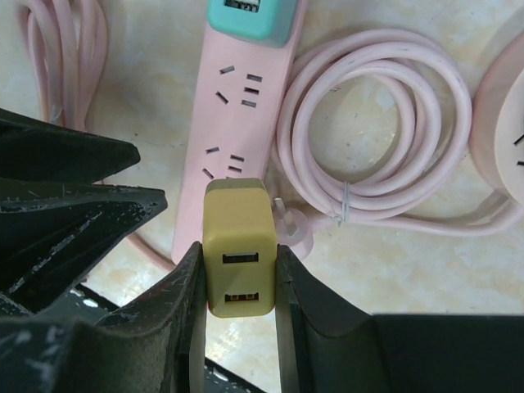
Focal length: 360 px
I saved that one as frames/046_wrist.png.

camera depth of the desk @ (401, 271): 0.243 m.
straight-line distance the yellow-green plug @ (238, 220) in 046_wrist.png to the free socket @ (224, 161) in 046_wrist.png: 0.074 m.
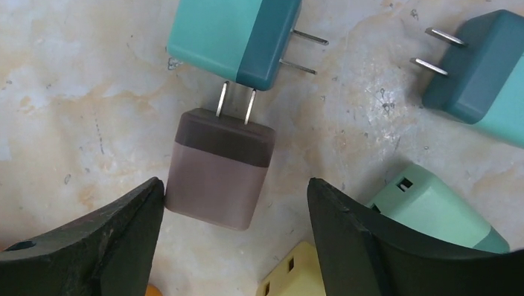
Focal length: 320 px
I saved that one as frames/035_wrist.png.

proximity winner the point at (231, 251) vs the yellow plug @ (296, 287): The yellow plug @ (296, 287).
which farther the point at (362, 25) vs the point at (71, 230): The point at (362, 25).
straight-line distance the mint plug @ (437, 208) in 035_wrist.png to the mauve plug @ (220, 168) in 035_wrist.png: 0.088 m.
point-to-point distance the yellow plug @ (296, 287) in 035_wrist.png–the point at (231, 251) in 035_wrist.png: 0.041 m.
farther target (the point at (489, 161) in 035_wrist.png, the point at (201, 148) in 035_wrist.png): The point at (489, 161) in 035_wrist.png.
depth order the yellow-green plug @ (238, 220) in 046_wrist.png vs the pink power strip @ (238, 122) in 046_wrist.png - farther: The pink power strip.
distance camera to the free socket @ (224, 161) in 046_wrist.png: 0.191 m.
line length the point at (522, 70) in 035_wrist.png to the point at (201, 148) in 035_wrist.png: 0.121 m.
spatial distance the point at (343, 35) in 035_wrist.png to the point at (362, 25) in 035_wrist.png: 0.009 m.
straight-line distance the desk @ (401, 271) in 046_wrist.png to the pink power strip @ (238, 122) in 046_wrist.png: 0.152 m.
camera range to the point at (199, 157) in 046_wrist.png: 0.193 m.
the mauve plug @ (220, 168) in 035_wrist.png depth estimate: 0.131 m.
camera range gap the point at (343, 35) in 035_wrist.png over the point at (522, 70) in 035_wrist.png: 0.027 m.
